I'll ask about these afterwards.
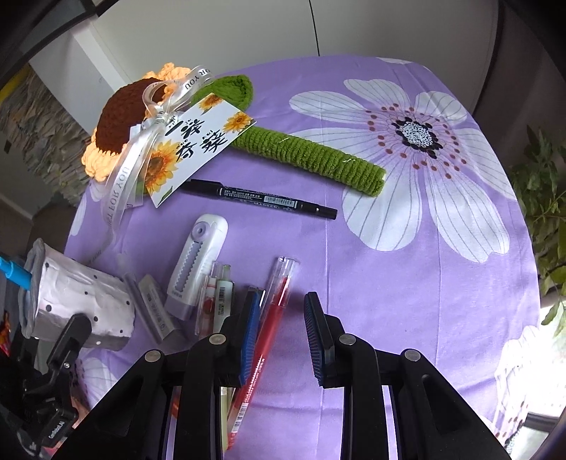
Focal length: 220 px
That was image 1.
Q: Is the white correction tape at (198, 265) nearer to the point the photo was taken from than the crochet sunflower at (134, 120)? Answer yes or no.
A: yes
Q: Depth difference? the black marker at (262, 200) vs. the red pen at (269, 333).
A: 0.036 m
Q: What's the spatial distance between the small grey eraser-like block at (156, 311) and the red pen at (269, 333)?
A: 0.089 m
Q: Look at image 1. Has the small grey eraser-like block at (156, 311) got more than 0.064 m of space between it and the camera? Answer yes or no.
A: yes
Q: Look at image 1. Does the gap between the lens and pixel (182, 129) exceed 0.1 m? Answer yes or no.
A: yes
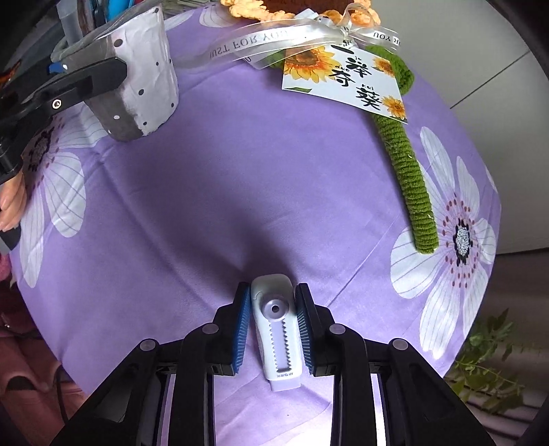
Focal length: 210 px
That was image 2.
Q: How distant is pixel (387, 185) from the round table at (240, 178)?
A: 0.120 m
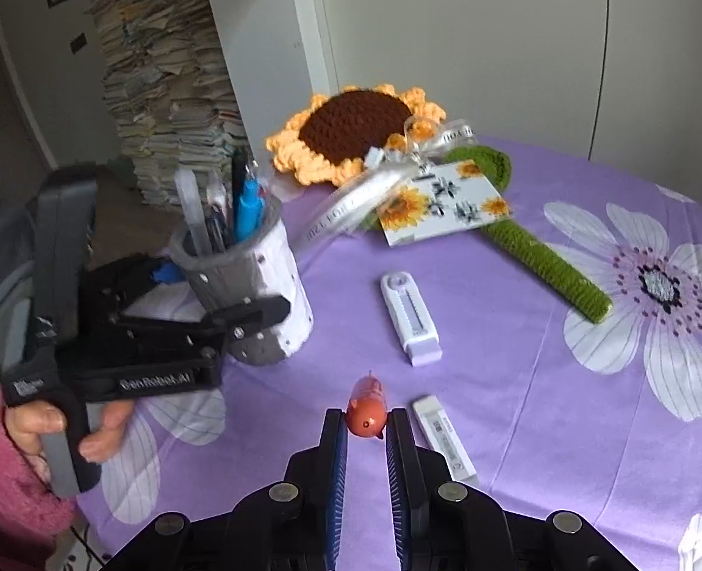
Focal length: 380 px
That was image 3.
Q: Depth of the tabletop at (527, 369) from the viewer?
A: 0.224 m
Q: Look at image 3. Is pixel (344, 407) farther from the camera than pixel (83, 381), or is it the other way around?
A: pixel (344, 407)
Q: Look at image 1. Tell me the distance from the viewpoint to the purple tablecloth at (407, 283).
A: 0.123 m
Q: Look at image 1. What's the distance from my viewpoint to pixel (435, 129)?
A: 0.162 m
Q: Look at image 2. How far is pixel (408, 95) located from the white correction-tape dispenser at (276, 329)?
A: 0.301 m
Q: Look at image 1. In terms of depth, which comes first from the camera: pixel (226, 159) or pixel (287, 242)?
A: pixel (287, 242)
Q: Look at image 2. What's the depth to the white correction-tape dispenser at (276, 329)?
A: 0.113 m
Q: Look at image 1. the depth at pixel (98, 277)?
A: 0.128 m
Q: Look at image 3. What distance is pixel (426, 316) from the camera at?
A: 0.250 m
